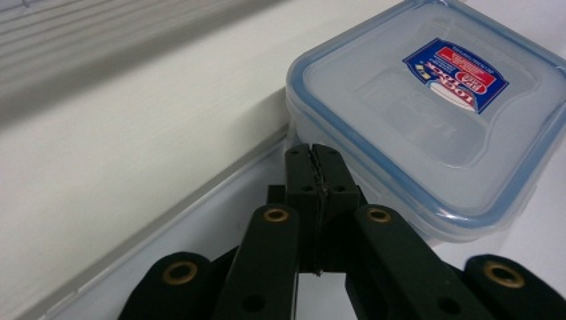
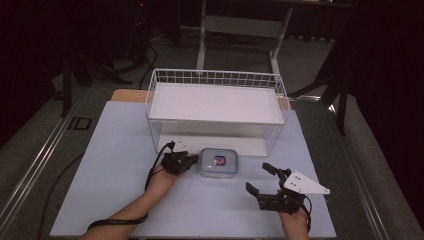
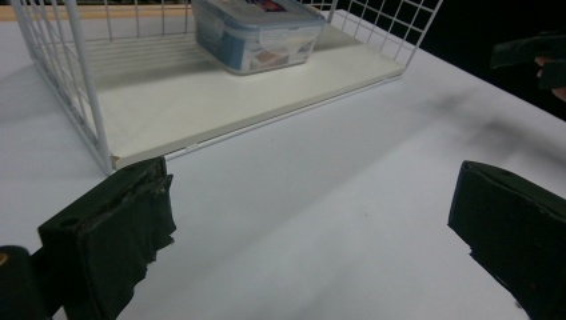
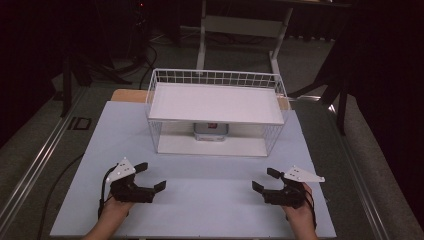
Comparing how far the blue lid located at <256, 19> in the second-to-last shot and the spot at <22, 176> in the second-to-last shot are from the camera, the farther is the blue lid located at <256, 19> in the second-to-last shot.
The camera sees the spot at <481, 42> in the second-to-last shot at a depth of 0.583 m.
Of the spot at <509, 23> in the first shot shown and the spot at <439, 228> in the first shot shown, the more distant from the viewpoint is the spot at <509, 23> in the first shot shown.
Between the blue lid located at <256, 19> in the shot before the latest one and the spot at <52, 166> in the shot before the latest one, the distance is 0.196 m.
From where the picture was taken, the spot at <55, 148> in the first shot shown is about 0.121 m away.
